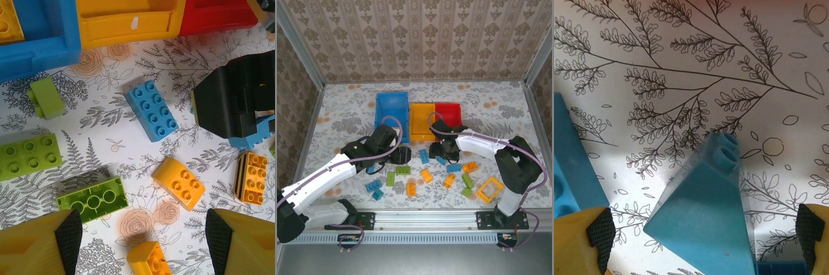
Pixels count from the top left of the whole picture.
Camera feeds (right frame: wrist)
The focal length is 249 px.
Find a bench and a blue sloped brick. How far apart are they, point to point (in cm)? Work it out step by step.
Bench: pixel (827, 46), depth ≈ 9.4 cm
Blue sloped brick: pixel (700, 211), depth ≈ 8.6 cm
Offset across the image ≈ 7.7 cm
Depth offset = 9.4 − 8.6 = 0.8 cm
Straight-line distance = √(offset across the image² + depth offset²) = √(7.7² + 0.8²) = 7.7 cm
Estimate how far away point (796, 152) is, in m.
0.107
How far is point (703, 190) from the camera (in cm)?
8.3
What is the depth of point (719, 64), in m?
0.102
